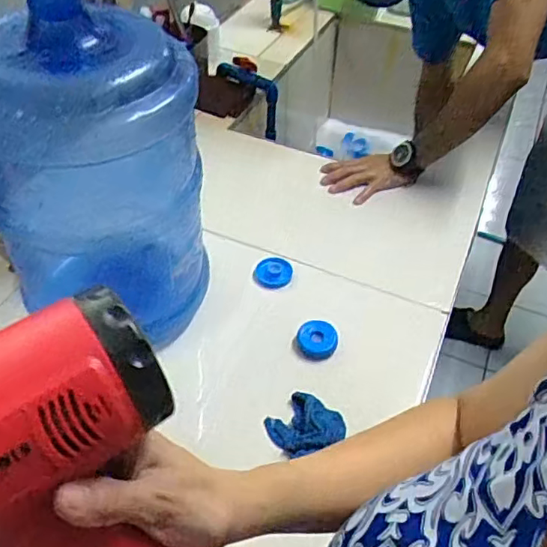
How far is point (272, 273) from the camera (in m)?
0.911
